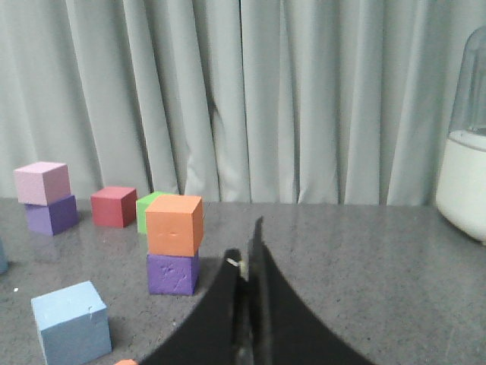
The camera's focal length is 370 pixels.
range to the blue block near (71, 315) from gripper tips - 32.9 centimeters
end effector advance needed to reach the orange cube near (172, 216) - 32.0 centimeters
the orange cube near (172, 216) lateral offset from the gripper axis - left: 9.0 centimeters
